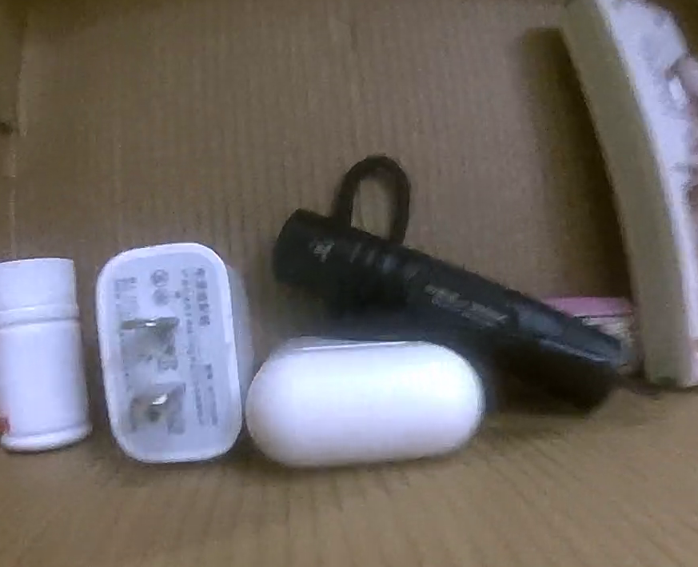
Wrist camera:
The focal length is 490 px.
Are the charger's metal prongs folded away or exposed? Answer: The metal prongs are exposed.
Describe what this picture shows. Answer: A small white bottle, a white plug charger, a white rounded case, a black flashlight with a cord loop and a pale curved object sit on brown cardboard.
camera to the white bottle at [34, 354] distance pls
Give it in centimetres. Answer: 9.3 centimetres
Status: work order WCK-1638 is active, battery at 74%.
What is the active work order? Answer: The active work order is WCK-1638.
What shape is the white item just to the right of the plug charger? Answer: A rounded oval
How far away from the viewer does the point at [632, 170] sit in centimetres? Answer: 11.7 centimetres
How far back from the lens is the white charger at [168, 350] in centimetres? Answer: 8.1 centimetres
